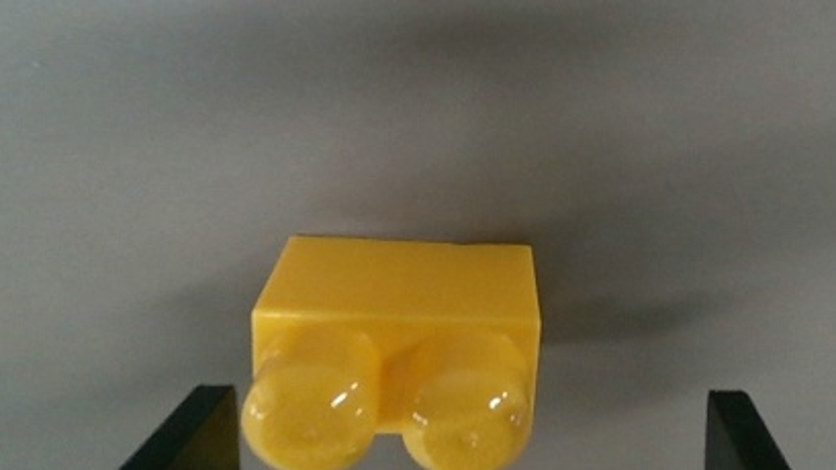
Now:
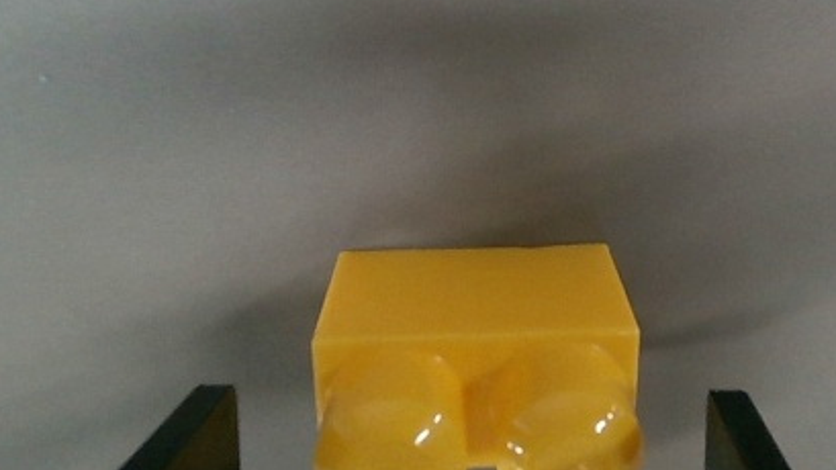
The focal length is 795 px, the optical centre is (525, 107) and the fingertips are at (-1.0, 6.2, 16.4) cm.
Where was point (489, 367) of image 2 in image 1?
[406, 346]
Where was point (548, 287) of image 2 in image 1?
[470, 279]
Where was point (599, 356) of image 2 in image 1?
[503, 342]
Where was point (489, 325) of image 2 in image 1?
[410, 310]
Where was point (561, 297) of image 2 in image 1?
[478, 289]
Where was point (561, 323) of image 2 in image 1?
[474, 312]
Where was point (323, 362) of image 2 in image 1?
[261, 332]
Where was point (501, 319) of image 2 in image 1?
[422, 305]
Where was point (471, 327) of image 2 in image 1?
[394, 310]
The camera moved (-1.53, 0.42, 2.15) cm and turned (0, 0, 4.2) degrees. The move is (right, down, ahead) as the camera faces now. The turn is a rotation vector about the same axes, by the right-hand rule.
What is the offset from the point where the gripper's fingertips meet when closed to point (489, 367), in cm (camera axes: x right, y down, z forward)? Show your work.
In image 1: (406, 346)
Lens distortion: small
Corrected for the turn = (406, 346) rotated by (0, 0, -4.2) degrees = (424, 354)
Parallax in x = 424 − 489 = -65 px
Pixels from centre = 424 − 525 = -101 px
Depth = (focal length × move right − pixels from centre × move ahead) / parallax = (795 × (-1.53) − (-101) × 2.15) / (-65) = (-1216.35 − (-217.15)) / (-65) = -999.2 / (-65) = 15.4 cm
Right of the camera = (x − centre x) × depth / focal length = (489 − 525) × 15.4 / 795 = -0.7 cm
Down from the camera = (y − centre y) × depth / focal length = (367 − 107) × 15.4 / 795 = 5.0 cm
Offset = (right, down, depth) − fingertips = (-0.7, 5.0, 15.4) − (-1.0, 6.2, 16.4) = (0.3, -1.2, -1.0) cm
Between the fingers? maybe
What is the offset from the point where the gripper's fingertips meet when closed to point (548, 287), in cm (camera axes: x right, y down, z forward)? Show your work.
In image 1: (470, 279)
Lens distortion: small
Corrected for the turn = (470, 279) rotated by (0, 0, -4.2) degrees = (483, 283)
Parallax in x = 483 − 548 = -65 px
Pixels from centre = 483 − 525 = -42 px
Depth = (focal length × move right − pixels from centre × move ahead) / parallax = (795 × (-1.53) − (-42) × 2.15) / (-65) = (-1216.35 − (-90.3)) / (-65) = -1126.05 / (-65) = 17.3 cm
Right of the camera = (x − centre x) × depth / focal length = (548 − 525) × 17.3 / 795 = 0.5 cm
Down from the camera = (y − centre y) × depth / focal length = (287 − 107) × 17.3 / 795 = 3.9 cm
Offset = (right, down, depth) − fingertips = (0.5, 3.9, 17.3) − (-1.0, 6.2, 16.4) = (1.5, -2.3, 0.9) cm
Between the fingers? no
